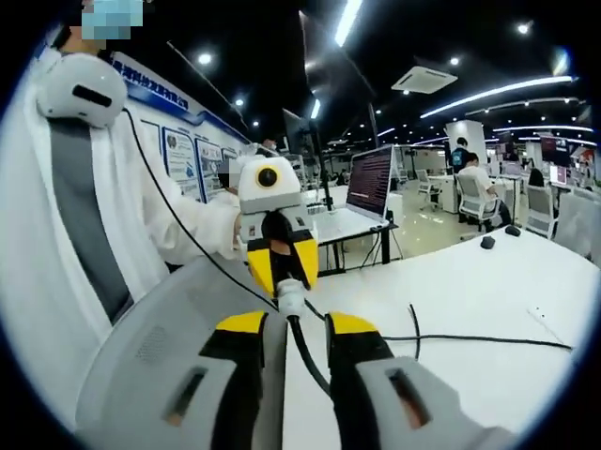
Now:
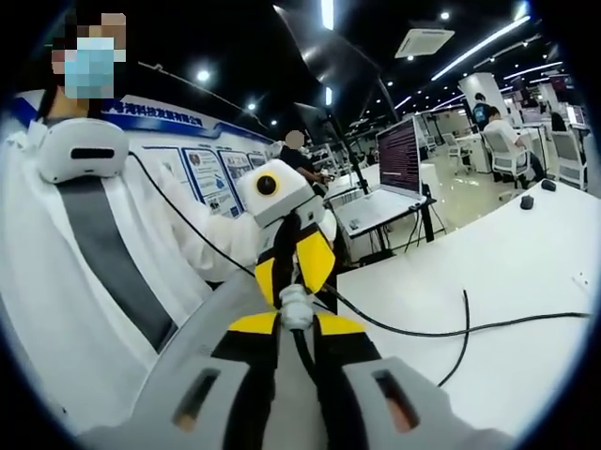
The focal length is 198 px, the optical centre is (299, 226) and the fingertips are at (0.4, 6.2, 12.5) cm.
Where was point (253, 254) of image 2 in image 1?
[219, 242]
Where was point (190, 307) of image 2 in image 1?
[147, 283]
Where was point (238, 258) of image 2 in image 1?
[202, 243]
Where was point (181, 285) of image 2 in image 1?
[143, 259]
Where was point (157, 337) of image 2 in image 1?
[113, 307]
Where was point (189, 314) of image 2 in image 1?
[146, 291]
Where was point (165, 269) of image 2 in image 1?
[131, 238]
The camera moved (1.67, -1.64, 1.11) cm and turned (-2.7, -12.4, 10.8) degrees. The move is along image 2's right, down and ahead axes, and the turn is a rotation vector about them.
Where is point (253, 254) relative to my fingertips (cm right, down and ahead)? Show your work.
Match in image 1: (219, 242)
Lens distortion: too large to triangulate
Depth ≈ 34.2 cm
Right of the camera ≈ -8.2 cm
Down from the camera ≈ 5.0 cm
Offset = (right, down, depth) - fingertips = (-8.2, 5.0, 34.2) - (0.4, 6.2, 12.5) = (-8.6, -1.2, 21.7) cm
Is that point where the fingertips would close? no
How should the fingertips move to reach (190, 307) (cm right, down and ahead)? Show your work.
Match in image 1: (147, 283)
Lens distortion: too large to triangulate
Depth ≈ 24.6 cm
Right of the camera ≈ -16.4 cm
Down from the camera ≈ 12.1 cm
Offset = (right, down, depth) - fingertips = (-16.4, 12.1, 24.6) - (0.4, 6.2, 12.5) = (-16.8, 5.9, 12.1) cm
Is that point where the fingertips would close? no
